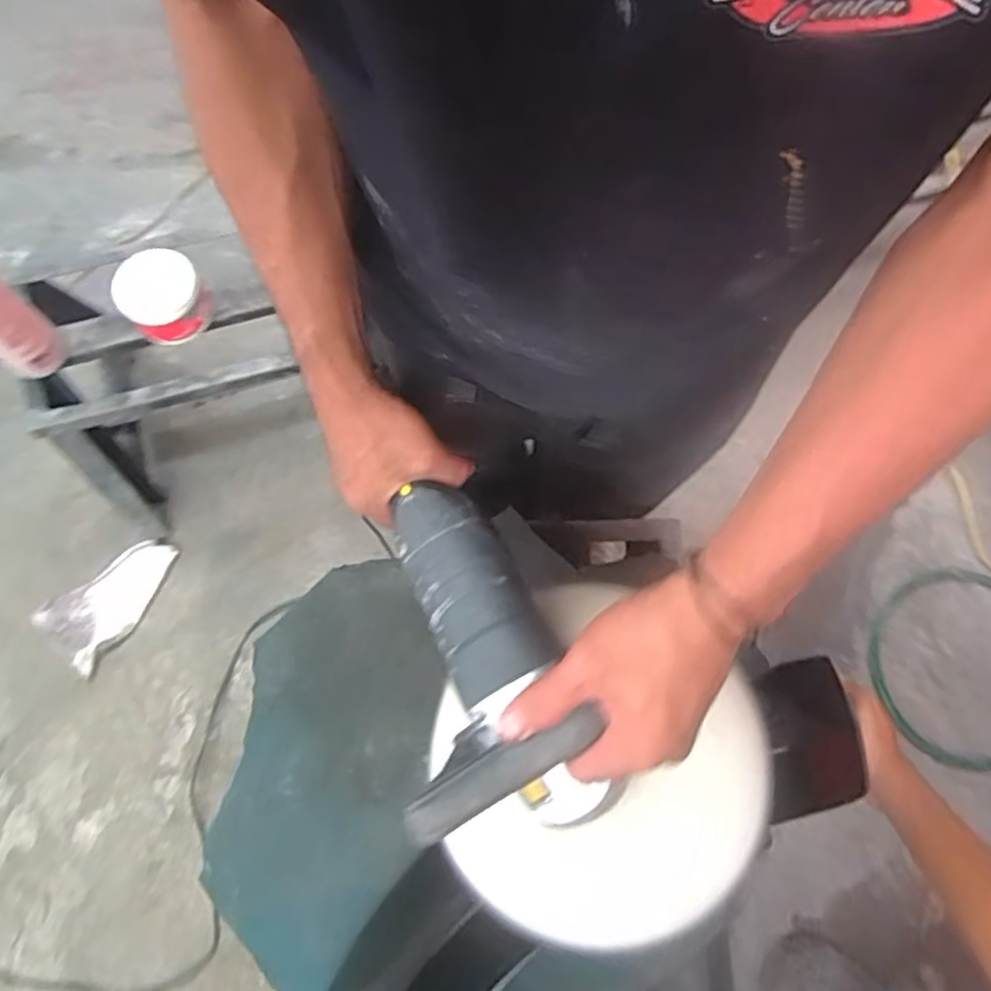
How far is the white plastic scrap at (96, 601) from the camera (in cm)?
126.0
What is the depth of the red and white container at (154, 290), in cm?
102.3
